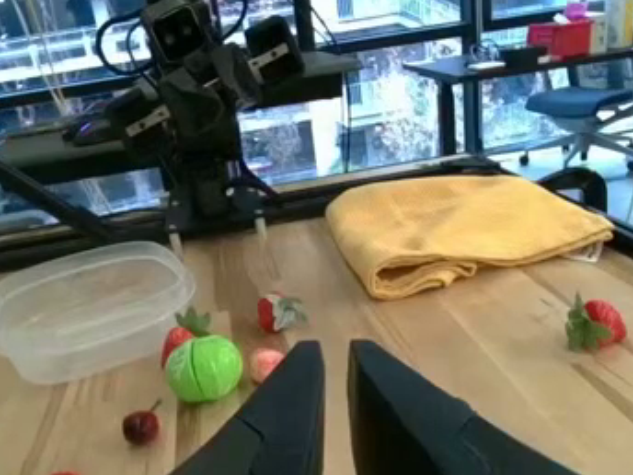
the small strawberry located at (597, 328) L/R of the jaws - right
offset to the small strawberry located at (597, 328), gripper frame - right: 203 mm; down: 127 mm; forward: 268 mm
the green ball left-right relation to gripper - left
